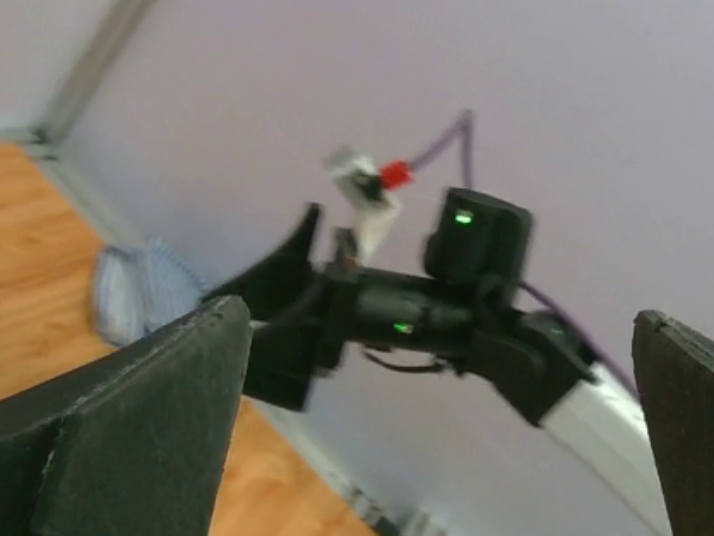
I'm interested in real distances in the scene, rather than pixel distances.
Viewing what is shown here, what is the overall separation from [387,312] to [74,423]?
374mm

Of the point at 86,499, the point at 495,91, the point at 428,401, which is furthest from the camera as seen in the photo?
the point at 428,401

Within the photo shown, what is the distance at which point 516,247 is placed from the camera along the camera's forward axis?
0.48 m

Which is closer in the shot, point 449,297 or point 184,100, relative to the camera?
point 449,297

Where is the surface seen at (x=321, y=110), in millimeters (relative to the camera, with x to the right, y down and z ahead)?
(-43, -193, 822)

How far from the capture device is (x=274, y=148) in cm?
86.0

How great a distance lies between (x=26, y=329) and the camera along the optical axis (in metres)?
0.72

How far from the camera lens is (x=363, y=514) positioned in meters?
0.86

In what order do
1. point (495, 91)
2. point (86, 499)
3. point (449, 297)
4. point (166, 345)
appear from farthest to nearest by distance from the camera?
point (495, 91), point (449, 297), point (166, 345), point (86, 499)

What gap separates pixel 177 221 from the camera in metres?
0.95

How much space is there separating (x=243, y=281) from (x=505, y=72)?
0.39 meters

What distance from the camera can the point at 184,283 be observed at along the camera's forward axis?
34.73 inches

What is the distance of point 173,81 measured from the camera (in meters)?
0.90

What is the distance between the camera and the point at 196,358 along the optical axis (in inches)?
4.87

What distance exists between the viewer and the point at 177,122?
2.985ft

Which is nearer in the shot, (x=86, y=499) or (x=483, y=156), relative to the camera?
(x=86, y=499)

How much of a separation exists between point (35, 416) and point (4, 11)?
82.2 centimetres

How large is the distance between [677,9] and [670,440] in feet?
2.13

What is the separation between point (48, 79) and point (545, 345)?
758 millimetres

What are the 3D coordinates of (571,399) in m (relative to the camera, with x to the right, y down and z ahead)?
(0.147, 0.090, 0.449)

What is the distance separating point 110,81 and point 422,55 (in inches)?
17.54

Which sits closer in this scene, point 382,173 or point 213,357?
point 213,357

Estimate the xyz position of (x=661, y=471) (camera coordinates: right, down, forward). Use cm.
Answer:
(5.8, 3.9, 12.4)
